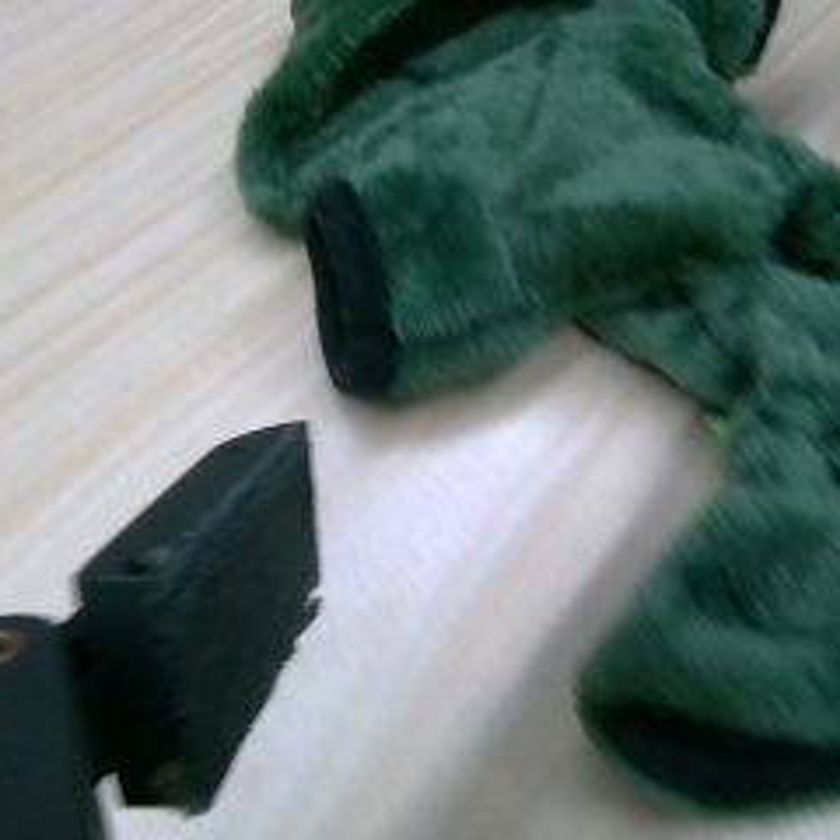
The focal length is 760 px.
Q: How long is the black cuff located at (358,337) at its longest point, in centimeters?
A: About 4.8 cm
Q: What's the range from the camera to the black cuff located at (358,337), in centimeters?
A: About 17.0 cm
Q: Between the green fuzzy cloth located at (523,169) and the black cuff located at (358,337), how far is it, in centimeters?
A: About 5.5 cm
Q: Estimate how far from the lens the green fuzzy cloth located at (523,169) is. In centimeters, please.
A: About 17.9 cm
